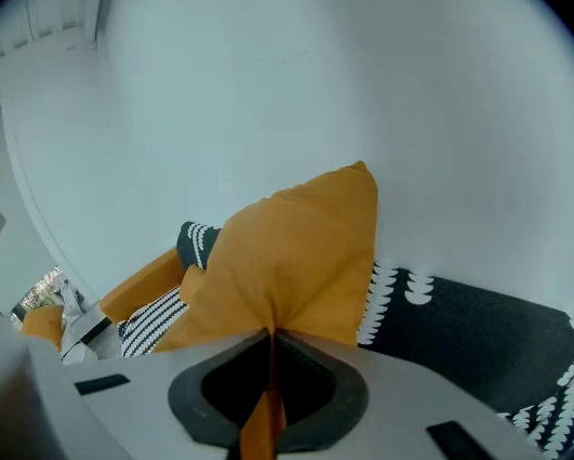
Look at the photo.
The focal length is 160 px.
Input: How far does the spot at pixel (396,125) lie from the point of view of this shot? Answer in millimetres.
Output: ~189 mm
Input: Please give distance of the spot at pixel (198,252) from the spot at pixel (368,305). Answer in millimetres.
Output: ~707 mm
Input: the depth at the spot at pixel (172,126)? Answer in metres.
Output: ~0.492 m
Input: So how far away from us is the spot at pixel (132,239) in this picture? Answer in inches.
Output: ~42.2 in
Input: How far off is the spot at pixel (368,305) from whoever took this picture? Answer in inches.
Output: ~10.6 in
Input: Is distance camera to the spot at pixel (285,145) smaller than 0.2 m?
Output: Nope
